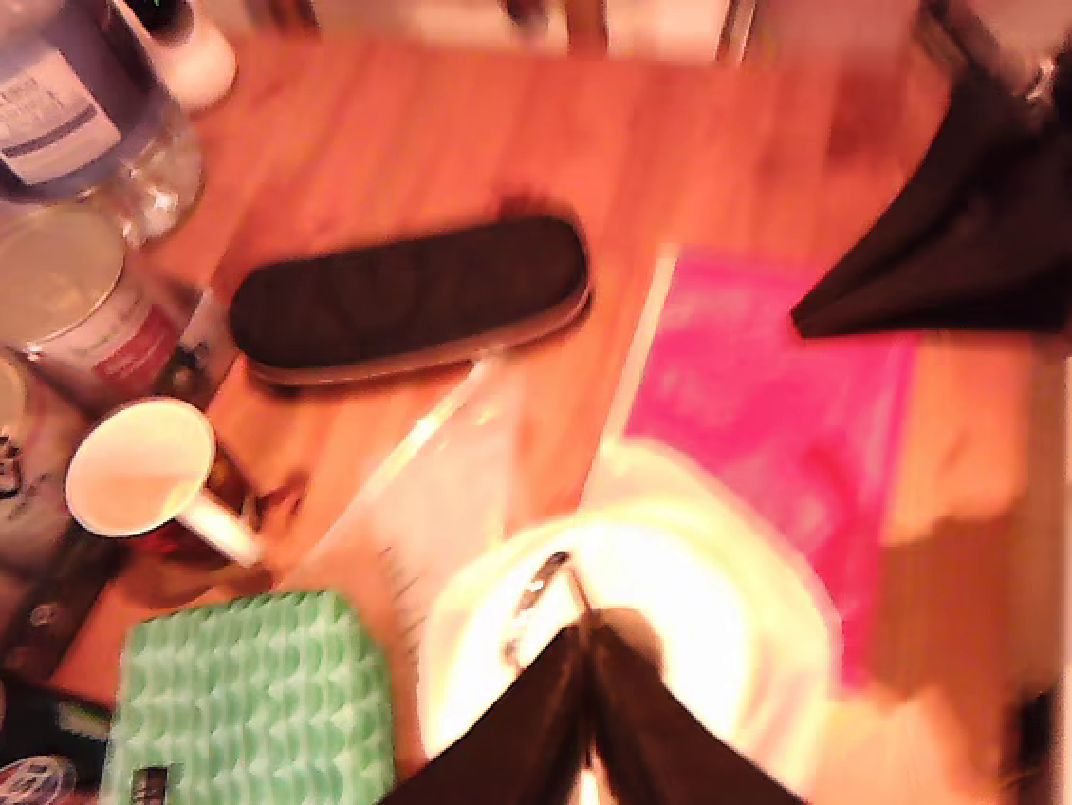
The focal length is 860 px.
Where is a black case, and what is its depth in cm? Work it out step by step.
Location: (456, 295)
Edges: (235, 339), (589, 267)
Apparent span = √((589 − 235)² + (339 − 267)²) = 361 px
True span ≈ 22.9 cm
Depth = focal length × true span ÷ apparent span = 860 × 22.9 ÷ 361 = 54.6 cm
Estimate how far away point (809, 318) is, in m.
0.28
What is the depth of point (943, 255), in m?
0.26
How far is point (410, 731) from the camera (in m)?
0.47
